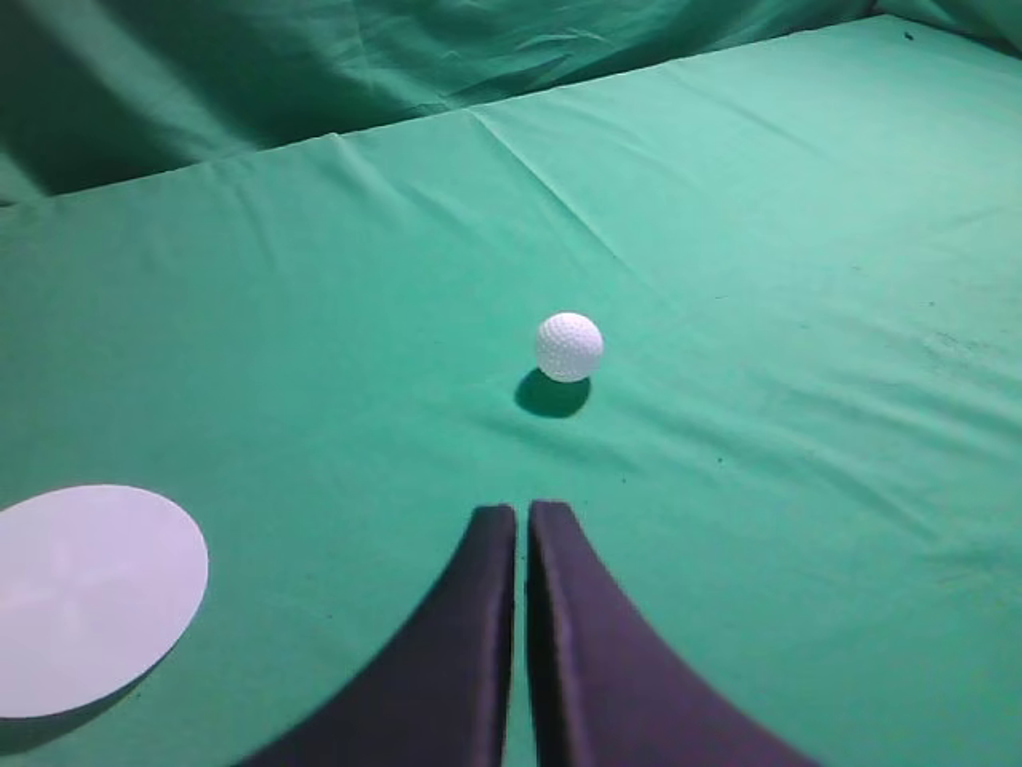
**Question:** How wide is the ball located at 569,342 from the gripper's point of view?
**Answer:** Around 3.7 cm across.

